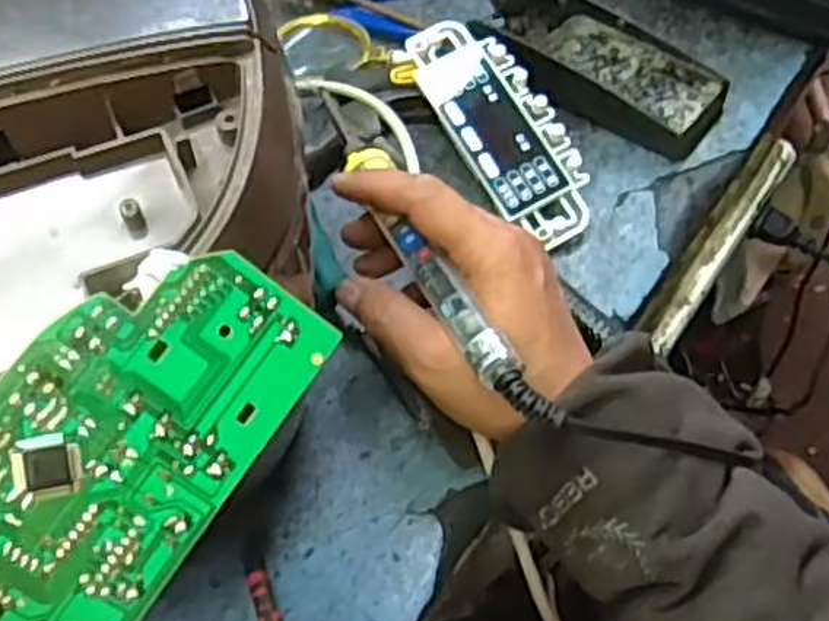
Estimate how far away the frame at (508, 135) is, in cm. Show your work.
Endpoints: (436, 23), (574, 240)
Real span ≈ 15.1 cm
Span in the image = √((574 − 436)² + (240 − 23)²) = 257 px
Focal length ≈ 940 px
Depth = focal length × real span ÷ span in the image = 940 × 15.1 ÷ 257 = 55.2 cm
